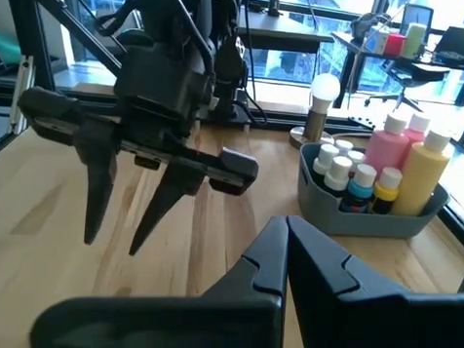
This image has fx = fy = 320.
The physical width of the yellow bottle at [426, 161] comes out to 1.9 in.
The estimate for the length of the yellow bottle at [426, 161] is 4.9 in.
